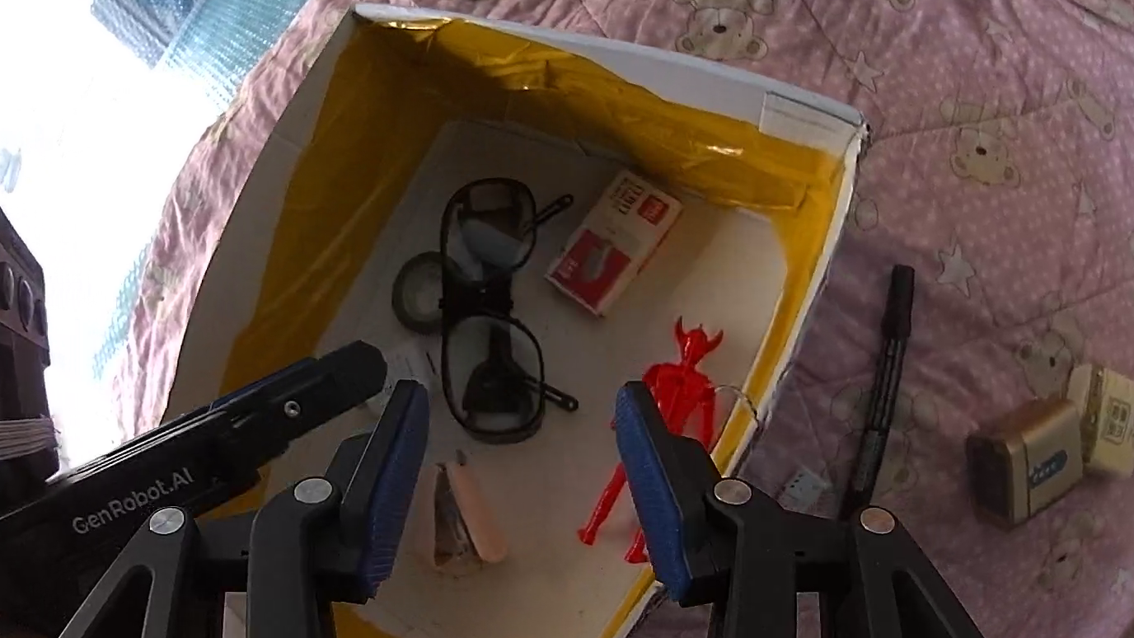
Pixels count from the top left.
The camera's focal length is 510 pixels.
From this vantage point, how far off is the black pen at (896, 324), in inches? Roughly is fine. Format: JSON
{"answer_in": 8}
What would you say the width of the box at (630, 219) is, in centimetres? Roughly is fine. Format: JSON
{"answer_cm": 4}
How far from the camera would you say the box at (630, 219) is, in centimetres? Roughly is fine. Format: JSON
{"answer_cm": 25}
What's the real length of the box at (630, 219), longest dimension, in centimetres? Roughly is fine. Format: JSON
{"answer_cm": 7}
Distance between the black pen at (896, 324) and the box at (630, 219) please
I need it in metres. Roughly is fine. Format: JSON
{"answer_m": 0.14}
